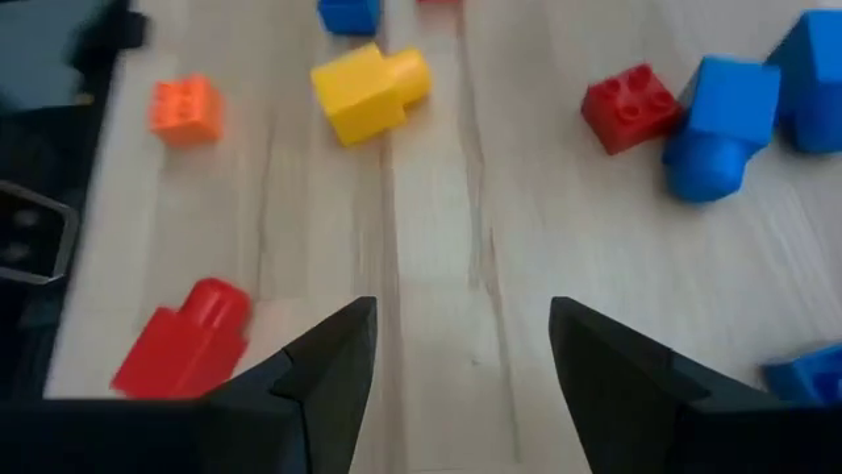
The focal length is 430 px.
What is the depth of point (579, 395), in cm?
8.9
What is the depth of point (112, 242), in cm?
24.0
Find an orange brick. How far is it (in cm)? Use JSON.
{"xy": [184, 108], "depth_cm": 23.7}
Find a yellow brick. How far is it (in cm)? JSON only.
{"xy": [369, 91], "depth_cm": 21.0}
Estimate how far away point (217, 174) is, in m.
0.244
